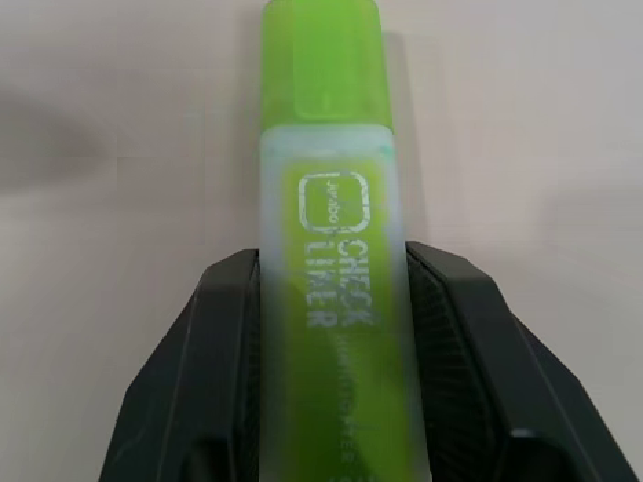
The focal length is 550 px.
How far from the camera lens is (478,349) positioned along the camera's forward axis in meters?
0.065

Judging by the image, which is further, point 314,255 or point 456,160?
point 456,160

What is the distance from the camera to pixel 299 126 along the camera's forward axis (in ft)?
0.303

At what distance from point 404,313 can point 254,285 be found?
23 mm

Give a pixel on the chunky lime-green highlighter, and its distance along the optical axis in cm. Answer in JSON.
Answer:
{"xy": [331, 236], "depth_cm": 8.6}

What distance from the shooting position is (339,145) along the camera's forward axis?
0.300 feet

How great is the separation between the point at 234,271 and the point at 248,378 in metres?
0.020

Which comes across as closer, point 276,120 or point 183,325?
point 183,325

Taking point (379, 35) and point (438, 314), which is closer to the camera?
point (438, 314)

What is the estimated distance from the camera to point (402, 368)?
8.1 centimetres

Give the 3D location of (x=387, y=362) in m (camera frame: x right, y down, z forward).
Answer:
(0.010, 0.018, 0.080)

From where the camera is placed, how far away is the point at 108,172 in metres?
0.114

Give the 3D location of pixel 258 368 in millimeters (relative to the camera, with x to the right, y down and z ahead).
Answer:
(-9, 18, 78)

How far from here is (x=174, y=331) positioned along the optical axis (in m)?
0.067

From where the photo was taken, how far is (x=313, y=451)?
76 mm

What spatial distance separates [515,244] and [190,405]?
3.17 inches

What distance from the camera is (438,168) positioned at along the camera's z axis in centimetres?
12.1
